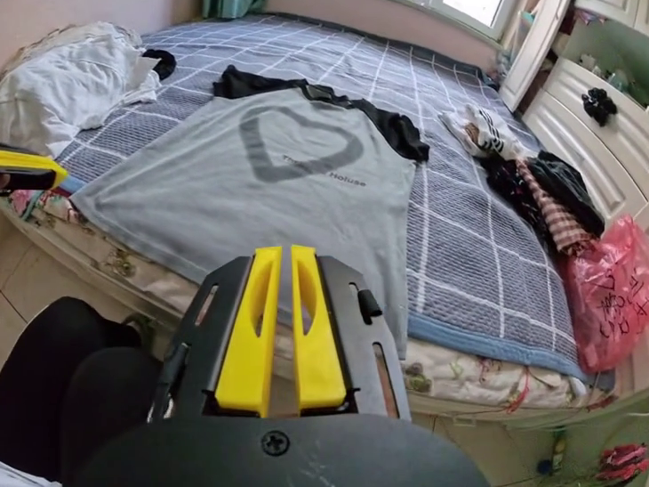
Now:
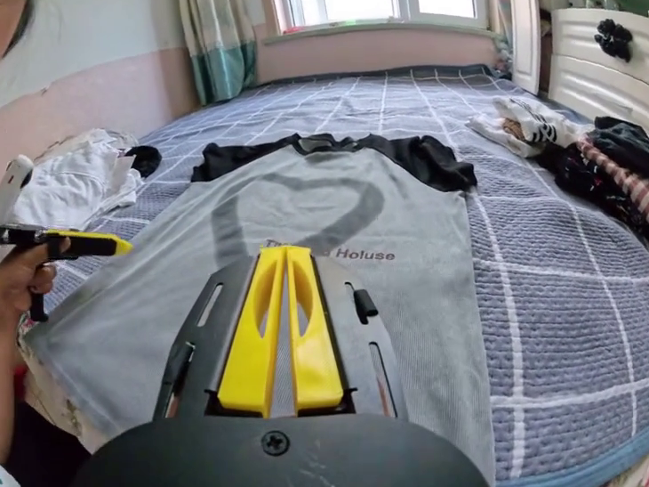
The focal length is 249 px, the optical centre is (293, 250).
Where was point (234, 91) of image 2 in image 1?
[239, 12]
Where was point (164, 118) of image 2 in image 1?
[163, 21]
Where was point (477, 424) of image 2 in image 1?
[398, 273]
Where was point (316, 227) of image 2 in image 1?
[317, 155]
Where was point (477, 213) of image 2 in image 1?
[421, 177]
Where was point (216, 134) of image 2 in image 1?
[226, 55]
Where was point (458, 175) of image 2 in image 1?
[416, 150]
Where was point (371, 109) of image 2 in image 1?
[367, 74]
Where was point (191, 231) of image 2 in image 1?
[223, 136]
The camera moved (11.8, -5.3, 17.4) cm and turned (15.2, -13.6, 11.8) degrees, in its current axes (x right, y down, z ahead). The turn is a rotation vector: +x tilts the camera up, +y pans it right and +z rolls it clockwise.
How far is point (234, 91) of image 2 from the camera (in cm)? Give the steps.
In image 1: (239, 12)
Lens distortion: too large to triangulate
Estimated depth ≈ 175.5 cm
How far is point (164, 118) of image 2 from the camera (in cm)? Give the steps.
In image 1: (163, 21)
Lens distortion: too large to triangulate
Estimated depth ≈ 164.0 cm
